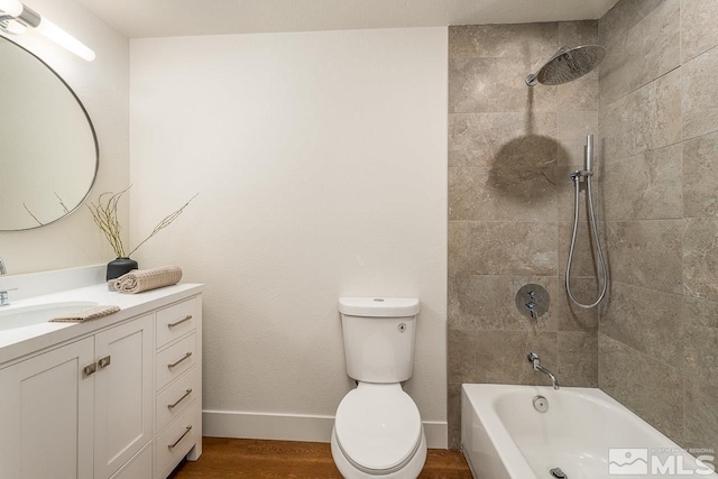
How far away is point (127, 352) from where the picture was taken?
3.98ft

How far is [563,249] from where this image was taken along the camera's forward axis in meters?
1.73

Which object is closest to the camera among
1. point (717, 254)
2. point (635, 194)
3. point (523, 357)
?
point (717, 254)

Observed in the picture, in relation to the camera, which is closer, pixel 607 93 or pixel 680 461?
pixel 680 461

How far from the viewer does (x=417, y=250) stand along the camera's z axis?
180 centimetres

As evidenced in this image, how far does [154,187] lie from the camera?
6.27 feet

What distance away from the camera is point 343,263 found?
184 centimetres

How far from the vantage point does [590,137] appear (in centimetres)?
162

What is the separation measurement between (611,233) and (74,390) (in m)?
2.26

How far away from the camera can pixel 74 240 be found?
1600 mm

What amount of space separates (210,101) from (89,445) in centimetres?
165

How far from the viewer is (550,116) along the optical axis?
5.68 ft

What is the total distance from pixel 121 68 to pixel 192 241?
1038 mm

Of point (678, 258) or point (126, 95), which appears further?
point (126, 95)

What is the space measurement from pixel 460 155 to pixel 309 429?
5.62 feet

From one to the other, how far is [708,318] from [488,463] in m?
0.96

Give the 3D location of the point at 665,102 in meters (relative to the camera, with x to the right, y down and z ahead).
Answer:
(1.23, -0.55, 1.33)

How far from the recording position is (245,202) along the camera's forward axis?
1.87 meters

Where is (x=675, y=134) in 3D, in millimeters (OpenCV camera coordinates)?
(1230, -409, 1290)

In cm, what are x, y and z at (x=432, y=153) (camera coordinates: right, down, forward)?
(40, -46, 179)

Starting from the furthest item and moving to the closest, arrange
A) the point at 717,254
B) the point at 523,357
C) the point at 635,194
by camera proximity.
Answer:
the point at 523,357 → the point at 635,194 → the point at 717,254

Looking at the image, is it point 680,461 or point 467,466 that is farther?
point 467,466

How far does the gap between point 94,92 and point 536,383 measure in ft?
9.00
